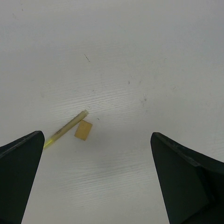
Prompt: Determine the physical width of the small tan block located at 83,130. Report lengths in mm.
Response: 22 mm

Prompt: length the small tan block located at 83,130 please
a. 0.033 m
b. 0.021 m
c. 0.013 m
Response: a. 0.033 m

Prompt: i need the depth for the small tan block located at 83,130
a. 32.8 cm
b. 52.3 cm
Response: a. 32.8 cm

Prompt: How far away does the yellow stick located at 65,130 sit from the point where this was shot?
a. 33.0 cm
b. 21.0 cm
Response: a. 33.0 cm

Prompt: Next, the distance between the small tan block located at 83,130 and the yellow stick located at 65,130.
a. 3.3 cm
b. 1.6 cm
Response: a. 3.3 cm

